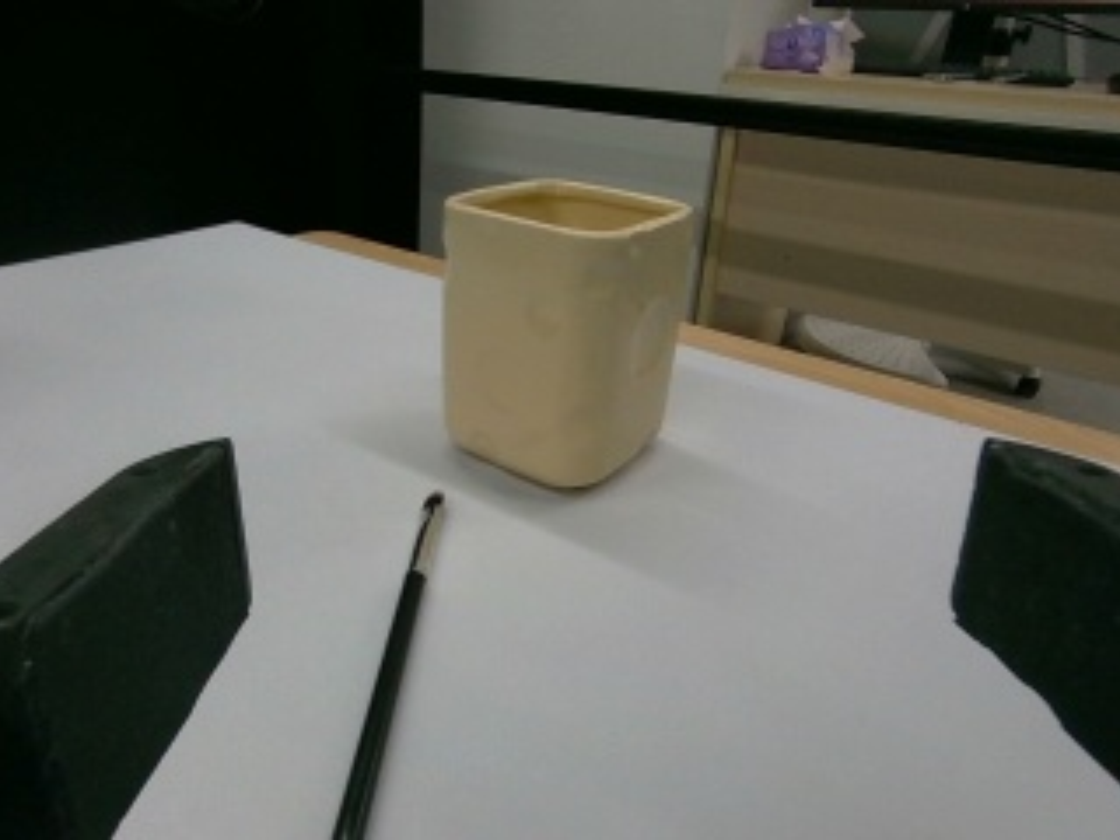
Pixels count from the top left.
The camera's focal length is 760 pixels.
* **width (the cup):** 9cm
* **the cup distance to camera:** 27cm
